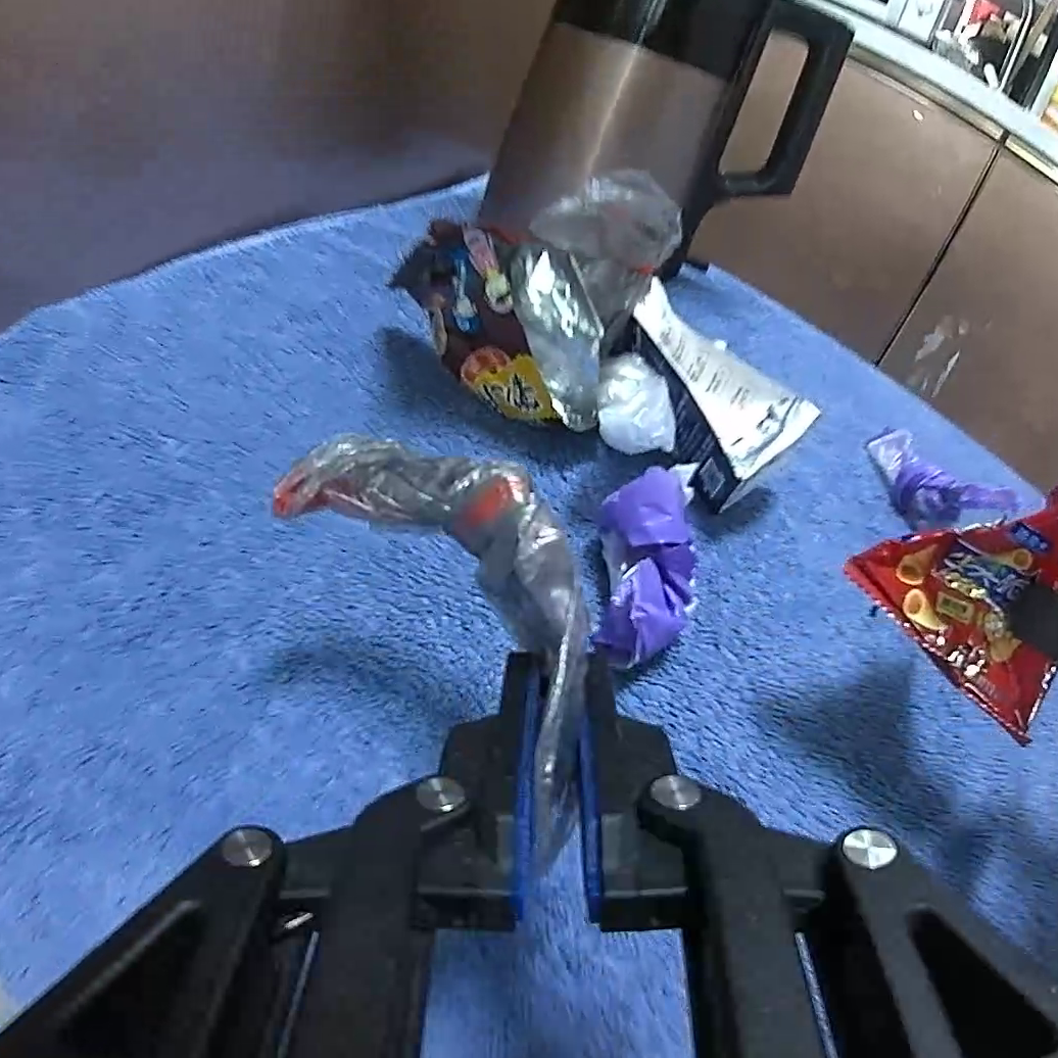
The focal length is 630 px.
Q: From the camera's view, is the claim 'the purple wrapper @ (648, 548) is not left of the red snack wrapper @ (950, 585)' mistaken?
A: yes
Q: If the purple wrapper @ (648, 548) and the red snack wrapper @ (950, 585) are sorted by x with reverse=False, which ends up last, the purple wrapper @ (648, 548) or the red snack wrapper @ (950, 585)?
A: the red snack wrapper
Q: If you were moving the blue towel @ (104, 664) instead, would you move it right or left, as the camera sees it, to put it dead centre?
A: right
